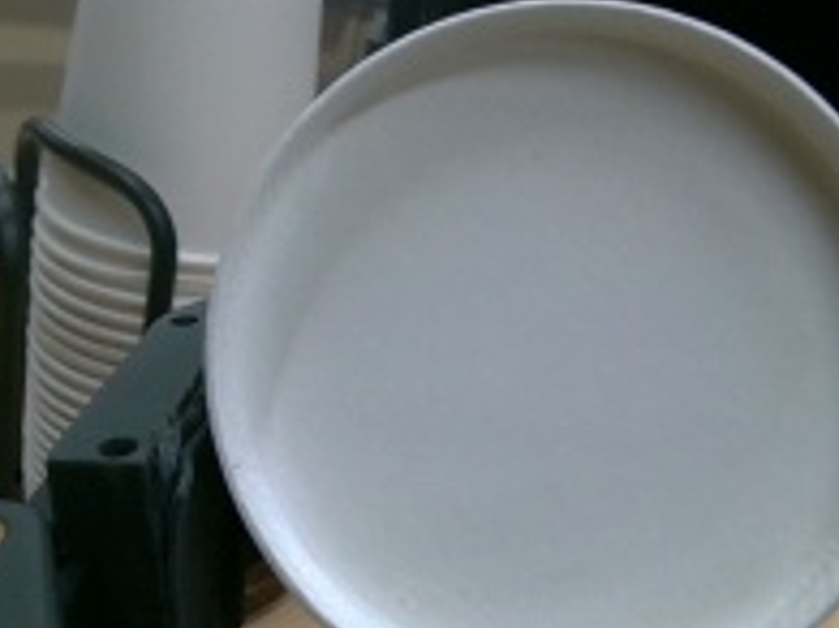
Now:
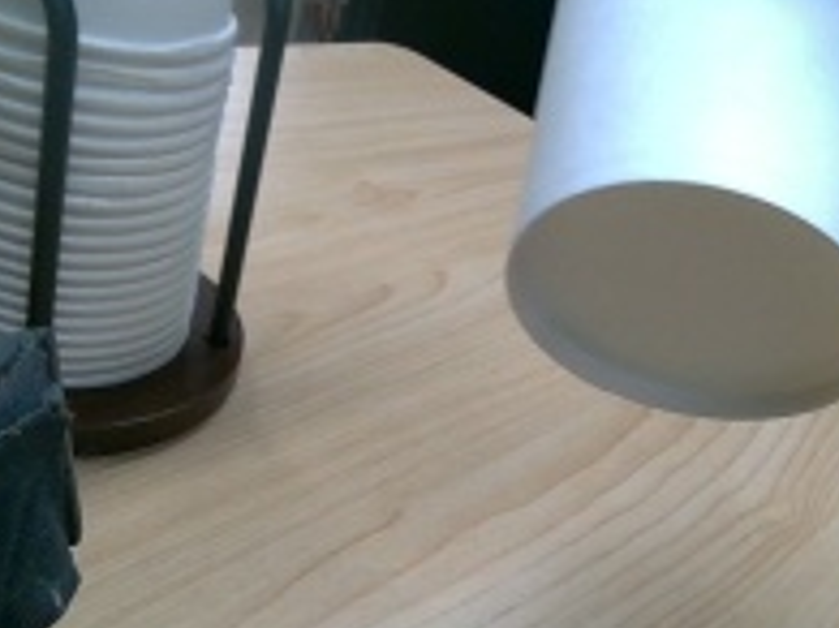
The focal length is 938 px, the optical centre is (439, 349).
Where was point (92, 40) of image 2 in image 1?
[189, 257]
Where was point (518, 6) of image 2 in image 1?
hidden
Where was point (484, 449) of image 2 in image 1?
hidden
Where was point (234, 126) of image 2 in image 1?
hidden
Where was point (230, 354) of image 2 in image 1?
hidden
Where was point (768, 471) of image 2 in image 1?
[837, 625]
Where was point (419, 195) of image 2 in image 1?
hidden
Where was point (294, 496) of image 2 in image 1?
out of view
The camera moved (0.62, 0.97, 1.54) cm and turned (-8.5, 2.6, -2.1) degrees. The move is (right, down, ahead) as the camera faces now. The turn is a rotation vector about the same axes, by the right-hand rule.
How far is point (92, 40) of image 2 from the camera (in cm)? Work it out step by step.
Match in image 1: (189, 257)
Lens distortion: small
Without the rotation = (189, 257) rotated by (8.5, -2.6, 2.1) degrees = (142, 101)
Shift in y = 101 − 40 = 61 px
Pixels from centre = 101 − 349 = -248 px
Depth = (focal length × move down − pixels from centre × move ahead) ÷ shift = (938 × 0.97 − (-248) × 1.54) ÷ 61 = (909.86 − (-381.92)) ÷ 61 = 1291.78 ÷ 61 = 21.2 cm
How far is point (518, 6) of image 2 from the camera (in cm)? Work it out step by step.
Match in image 1: hidden, so can't triangulate
Depth ≈ 142.0 cm
